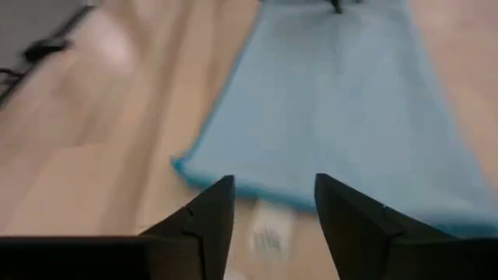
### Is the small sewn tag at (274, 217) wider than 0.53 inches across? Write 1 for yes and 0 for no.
1

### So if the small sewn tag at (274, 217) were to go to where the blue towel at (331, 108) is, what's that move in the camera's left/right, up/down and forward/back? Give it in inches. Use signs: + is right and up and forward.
(2.2, 3.1, 2.5)

